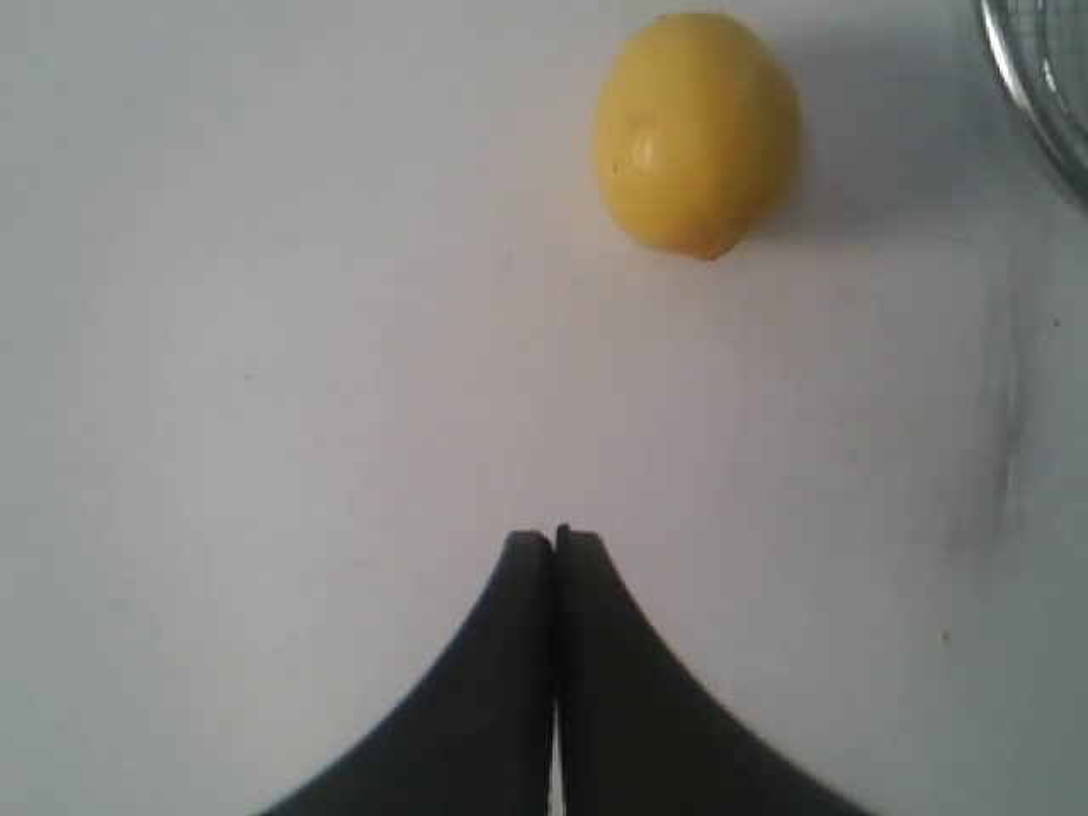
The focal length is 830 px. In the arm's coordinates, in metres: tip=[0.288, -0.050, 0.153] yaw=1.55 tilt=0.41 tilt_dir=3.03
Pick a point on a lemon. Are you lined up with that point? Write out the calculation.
Lemon: pixel (697, 153)
Where the gripper would land: (528, 492)
Error right in the image ≈ 0.042 m
Error up in the image ≈ 0.093 m
Image right, in the arm's axes = (cos(yaw), sin(yaw)) = (cos(1.55), sin(1.55)) = (0.021, 1.000)
Image up, in the arm's axes = (-sin(yaw), cos(yaw)) = (-1.000, 0.021)
Move = error right * image right + error up * image up = 0.042 * (0.021, 1.000) + 0.093 * (-1.000, 0.021) = (-0.092, 0.044) m
Target = tip + move = (0.288, -0.050) + (-0.092, 0.044) = (0.196, -0.006) m
Length of the move = sqrt((-0.092)^2 + 0.044^2) = 0.102 m
Lined up (within 0.02 m)? 0.102 >= 0.02, so no
